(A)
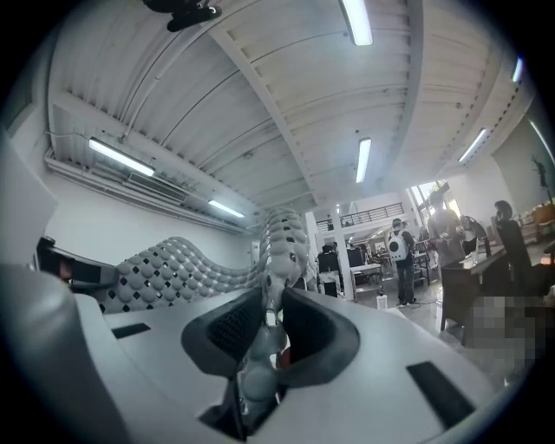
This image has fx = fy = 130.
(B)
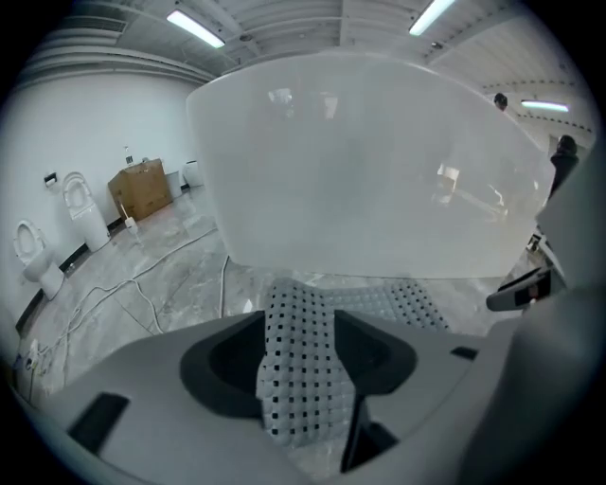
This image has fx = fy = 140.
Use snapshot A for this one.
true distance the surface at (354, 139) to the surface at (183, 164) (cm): 289
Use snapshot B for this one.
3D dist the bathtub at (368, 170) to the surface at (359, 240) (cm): 18
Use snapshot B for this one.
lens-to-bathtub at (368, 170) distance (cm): 28
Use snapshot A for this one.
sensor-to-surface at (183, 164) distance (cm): 180
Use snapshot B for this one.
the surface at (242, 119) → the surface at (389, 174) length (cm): 36
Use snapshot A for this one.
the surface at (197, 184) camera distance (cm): 252
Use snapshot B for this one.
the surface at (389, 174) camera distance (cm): 28
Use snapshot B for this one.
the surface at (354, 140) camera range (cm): 25
